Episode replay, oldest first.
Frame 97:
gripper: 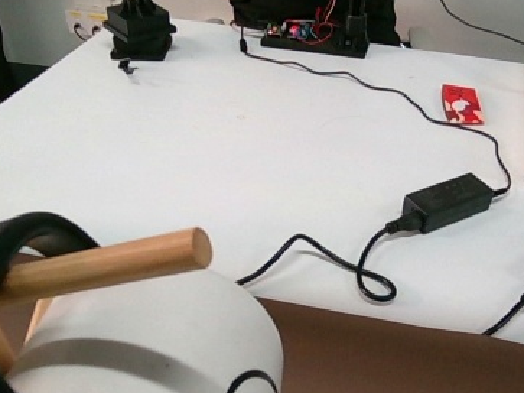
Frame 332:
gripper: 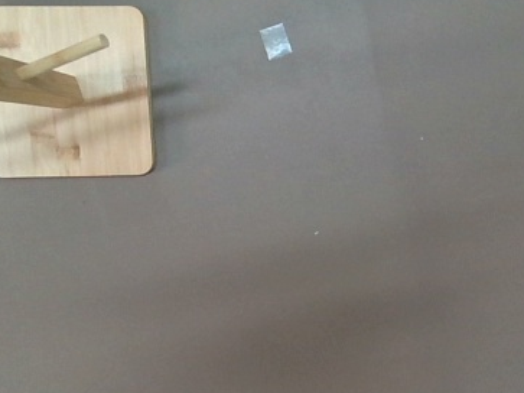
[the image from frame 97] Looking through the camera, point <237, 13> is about one hundred thirty-eight centimetres away.
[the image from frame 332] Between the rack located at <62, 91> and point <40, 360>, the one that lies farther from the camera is point <40, 360>.
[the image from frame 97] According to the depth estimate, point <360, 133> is eighty-three centimetres from the camera.
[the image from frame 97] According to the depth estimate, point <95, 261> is thirteen centimetres from the camera.
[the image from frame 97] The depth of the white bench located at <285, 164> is seventy-six centimetres.
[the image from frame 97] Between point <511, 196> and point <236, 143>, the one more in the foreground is point <511, 196>.
